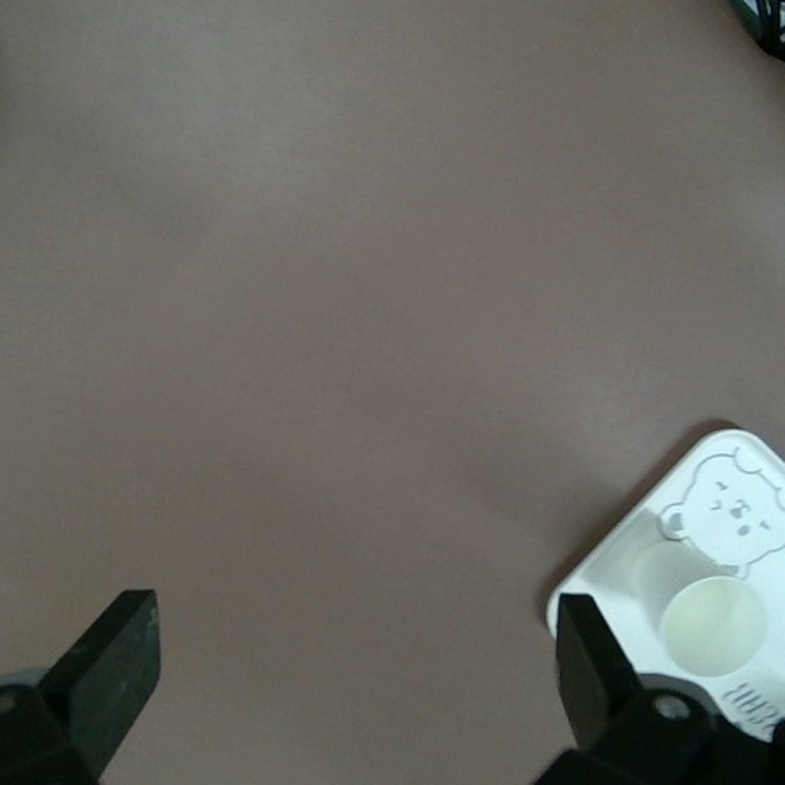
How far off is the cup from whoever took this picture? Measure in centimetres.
46.1 cm

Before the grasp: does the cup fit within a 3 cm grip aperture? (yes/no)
no

